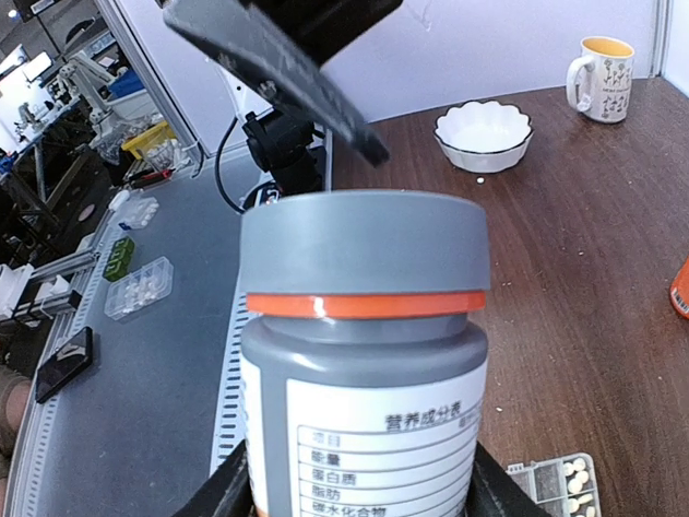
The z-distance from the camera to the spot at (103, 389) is 0.43 meters.
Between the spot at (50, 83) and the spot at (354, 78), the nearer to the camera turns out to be the spot at (354, 78).
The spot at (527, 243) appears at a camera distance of 0.38 meters.
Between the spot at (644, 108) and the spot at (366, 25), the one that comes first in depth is the spot at (366, 25).
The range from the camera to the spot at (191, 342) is 0.43 meters.
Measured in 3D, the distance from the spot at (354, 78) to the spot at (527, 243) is 0.43 meters.
